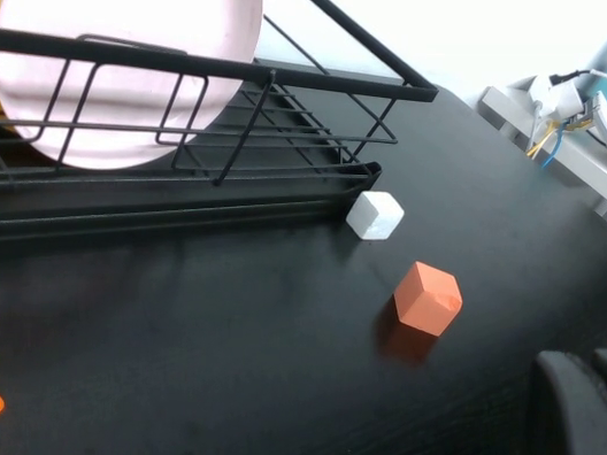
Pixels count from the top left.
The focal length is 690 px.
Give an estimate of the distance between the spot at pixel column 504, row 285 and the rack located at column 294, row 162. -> 9.1 inches.
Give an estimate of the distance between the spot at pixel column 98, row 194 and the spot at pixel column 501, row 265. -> 16.2 inches.
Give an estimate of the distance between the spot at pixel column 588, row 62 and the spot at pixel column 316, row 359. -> 54.0 inches.
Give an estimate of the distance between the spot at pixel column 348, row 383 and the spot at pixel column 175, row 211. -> 6.7 inches.
